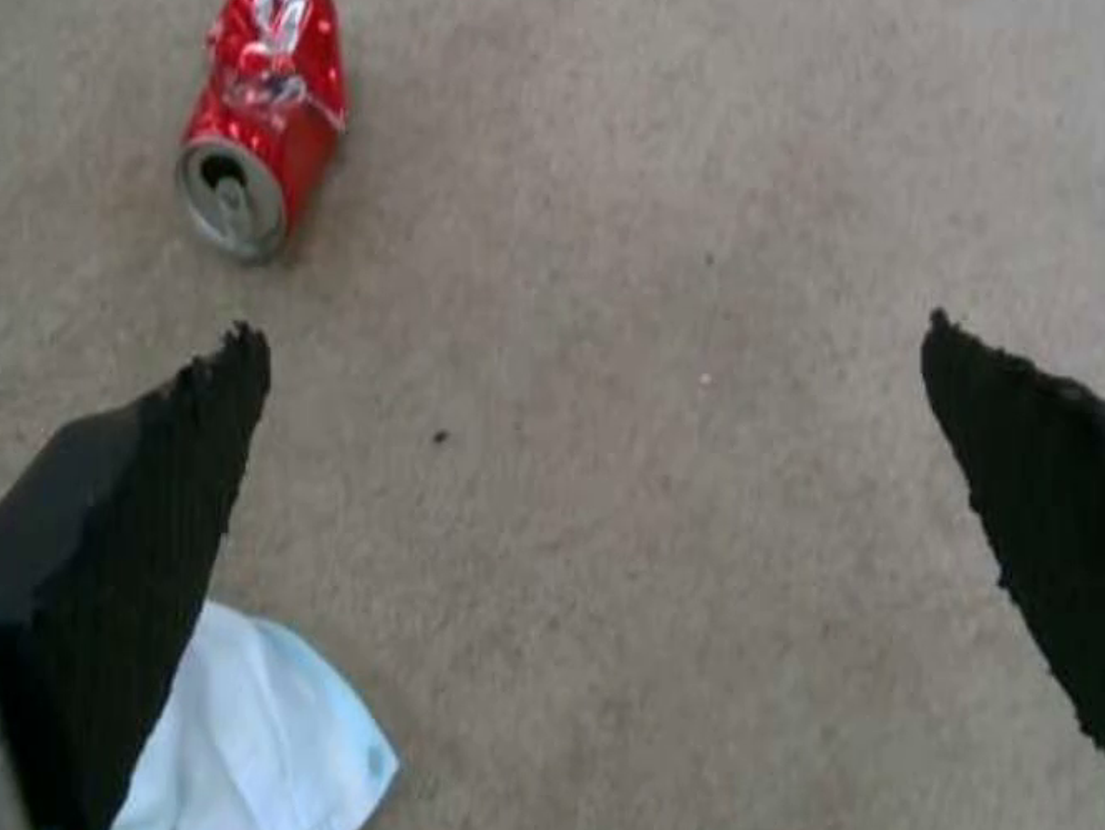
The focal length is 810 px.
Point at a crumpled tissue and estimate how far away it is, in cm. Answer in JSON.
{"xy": [253, 776], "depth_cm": 27.2}
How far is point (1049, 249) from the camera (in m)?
0.452
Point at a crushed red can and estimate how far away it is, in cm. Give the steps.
Pixel: (261, 105)
Edge pixels: (200, 93), (344, 131)
Size in pixels = sqrt((344 - 200)^2 + (131 - 93)^2) = 149 px
True size ≈ 7.4 cm
Depth = focal length * true size / size in pixels = 810 * 7.4 / 149 = 40.2 cm
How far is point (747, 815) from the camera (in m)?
0.288
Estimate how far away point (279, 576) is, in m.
0.322
